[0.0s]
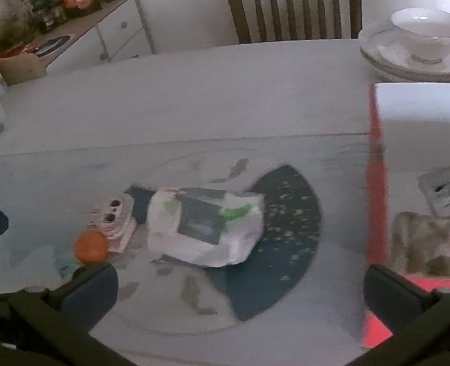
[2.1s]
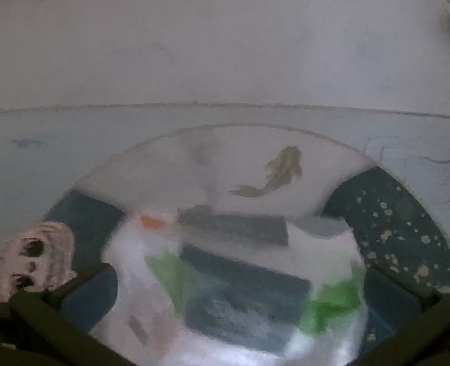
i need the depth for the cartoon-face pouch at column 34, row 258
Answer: 160 mm.
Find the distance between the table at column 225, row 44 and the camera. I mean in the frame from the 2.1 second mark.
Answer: About 333 mm from the camera.
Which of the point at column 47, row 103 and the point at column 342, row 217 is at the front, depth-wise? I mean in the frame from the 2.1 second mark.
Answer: The point at column 342, row 217 is the nearer one.
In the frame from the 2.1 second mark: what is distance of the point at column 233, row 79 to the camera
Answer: It's about 294 mm away.
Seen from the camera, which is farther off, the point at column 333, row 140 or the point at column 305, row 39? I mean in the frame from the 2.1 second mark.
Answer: The point at column 305, row 39, I'd say.
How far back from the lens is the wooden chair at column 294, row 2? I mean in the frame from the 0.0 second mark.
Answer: 1182 mm or so.
